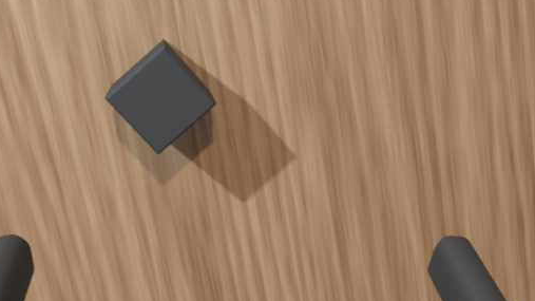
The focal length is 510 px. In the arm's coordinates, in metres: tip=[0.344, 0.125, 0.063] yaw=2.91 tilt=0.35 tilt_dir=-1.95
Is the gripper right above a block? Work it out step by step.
Block: at (160, 97)
Where the gripper would land: (195, 119)
Offset right in the picture ≈ -0.015 m
Offset up in the picture ≈ 0.010 m
Picture right, in the arm's axes = (cos(yaw), sin(yaw)) = (cos(2.91), sin(2.91)) = (-0.973, 0.230)
Picture up, in the arm's axes = (-sin(yaw), cos(yaw)) = (-0.230, -0.973)
Move = offset right * picture right + offset up * picture up = -0.015 * (-0.973, 0.230) + 0.010 * (-0.230, -0.973) = (0.012, -0.013) m
Goal = tip + move = (0.344, 0.125) + (0.012, -0.013) = (0.356, 0.112) m
Distance to move = sqrt(0.012^2 + (-0.013)^2) = 0.018 m
Lined up (within 0.02 m)? 0.018 < 0.02, so yes
